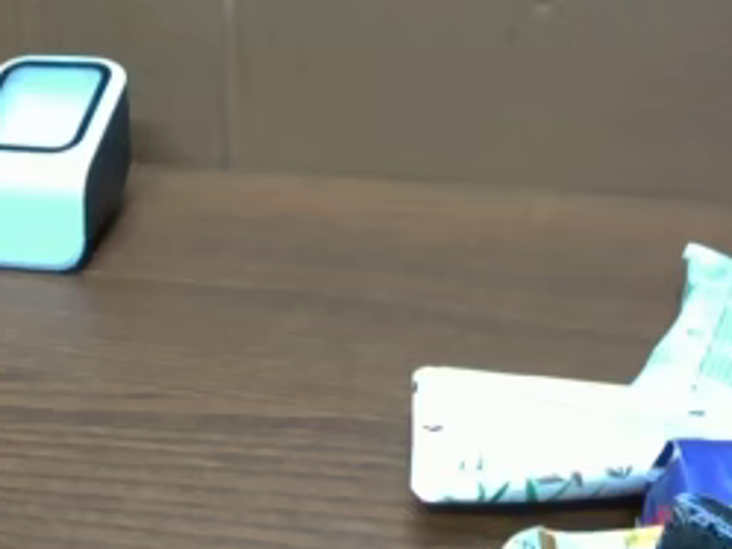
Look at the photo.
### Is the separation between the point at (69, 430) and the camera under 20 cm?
no

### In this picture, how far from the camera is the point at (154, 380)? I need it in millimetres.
433 mm

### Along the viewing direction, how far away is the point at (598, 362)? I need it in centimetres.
47 cm

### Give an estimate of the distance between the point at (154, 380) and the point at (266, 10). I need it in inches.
11 in

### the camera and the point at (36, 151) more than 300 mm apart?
yes

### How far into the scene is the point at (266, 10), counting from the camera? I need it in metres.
0.60 m

